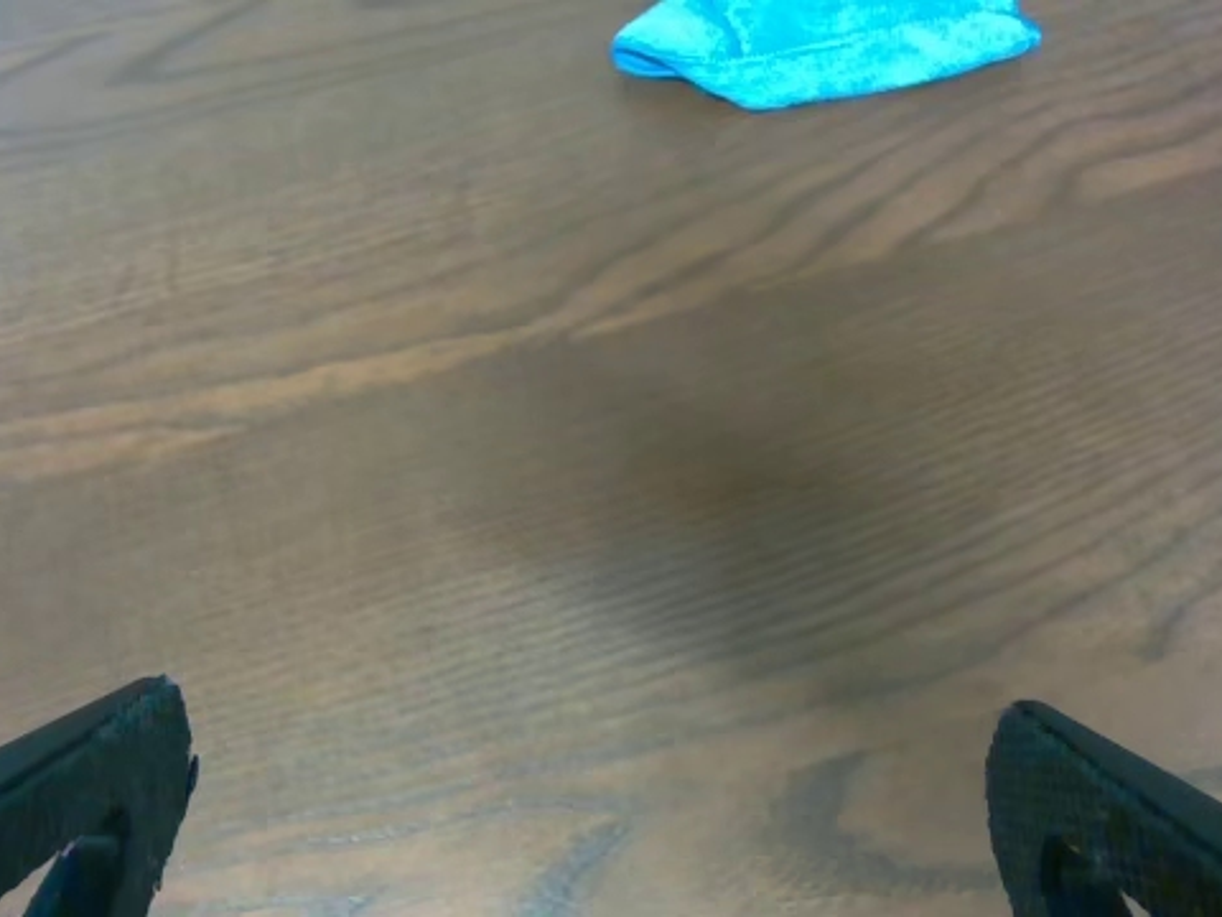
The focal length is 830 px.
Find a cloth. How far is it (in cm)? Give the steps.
Pixel: (772, 52)
Opposite edges: (614, 54), (1019, 54)
Span in the image = 1019 - 614 = 405 px
True span ~ 18.7 cm
Depth = focal length * true span / span in the image = 830 * 18.7 / 405 = 38.3 cm
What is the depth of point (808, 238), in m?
0.35
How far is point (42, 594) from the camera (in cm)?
31.2
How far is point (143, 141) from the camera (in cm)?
42.0
